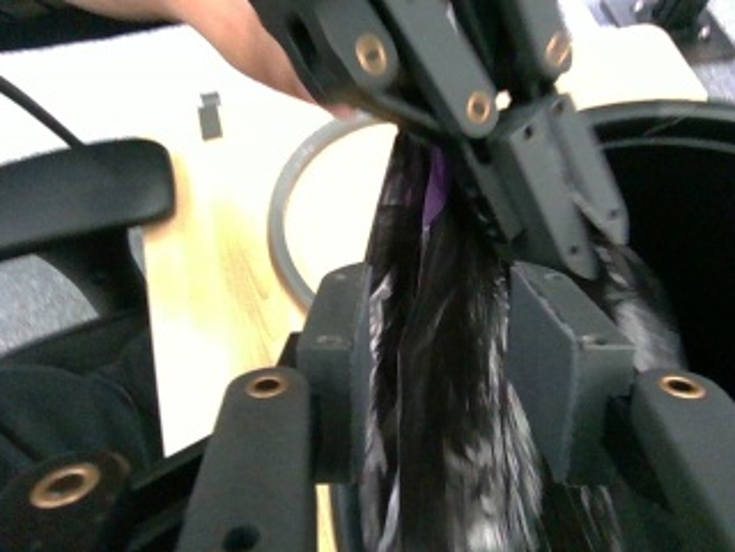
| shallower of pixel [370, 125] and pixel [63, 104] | pixel [370, 125] |
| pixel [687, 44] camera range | 137.0 cm |
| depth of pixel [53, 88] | 121.9 cm |
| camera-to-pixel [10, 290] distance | 111.5 cm |
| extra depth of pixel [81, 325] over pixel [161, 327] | 15.0 cm |
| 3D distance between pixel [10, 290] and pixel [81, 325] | 69.1 cm |
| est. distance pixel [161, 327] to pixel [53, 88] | 108.2 cm |
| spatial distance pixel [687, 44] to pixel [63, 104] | 165.9 cm |
